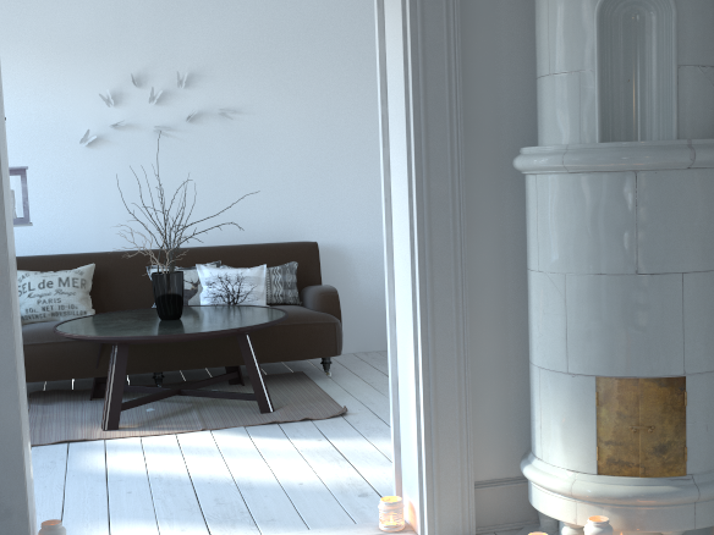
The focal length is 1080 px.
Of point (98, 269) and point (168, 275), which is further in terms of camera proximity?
point (98, 269)

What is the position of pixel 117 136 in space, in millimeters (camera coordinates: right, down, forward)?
(-1584, -870, 7303)

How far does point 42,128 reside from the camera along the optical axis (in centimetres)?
719

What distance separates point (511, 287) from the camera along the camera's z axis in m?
3.79

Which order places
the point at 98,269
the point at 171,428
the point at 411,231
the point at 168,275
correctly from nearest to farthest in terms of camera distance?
the point at 411,231
the point at 171,428
the point at 168,275
the point at 98,269

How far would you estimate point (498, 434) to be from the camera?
12.5ft

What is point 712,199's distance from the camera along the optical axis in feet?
10.7

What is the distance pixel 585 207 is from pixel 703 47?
60 centimetres

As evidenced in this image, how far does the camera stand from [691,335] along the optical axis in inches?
128

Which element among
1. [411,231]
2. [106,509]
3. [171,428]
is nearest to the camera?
[411,231]

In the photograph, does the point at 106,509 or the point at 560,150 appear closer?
the point at 560,150

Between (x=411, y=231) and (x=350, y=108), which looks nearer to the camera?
(x=411, y=231)

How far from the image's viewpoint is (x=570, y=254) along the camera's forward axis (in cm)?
334

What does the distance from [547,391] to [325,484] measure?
1.37m

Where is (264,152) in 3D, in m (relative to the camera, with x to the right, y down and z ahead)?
(-0.63, -0.80, 7.54)

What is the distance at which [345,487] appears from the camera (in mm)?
4435

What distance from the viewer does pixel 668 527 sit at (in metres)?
3.28

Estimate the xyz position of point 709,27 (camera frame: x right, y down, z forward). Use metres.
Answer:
(1.07, -0.73, 3.28)

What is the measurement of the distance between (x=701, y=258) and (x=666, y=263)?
113mm

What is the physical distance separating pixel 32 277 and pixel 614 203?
458cm

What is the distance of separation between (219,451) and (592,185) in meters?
2.58

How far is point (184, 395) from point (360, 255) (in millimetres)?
2031

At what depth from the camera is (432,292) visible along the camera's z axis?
3.66 meters
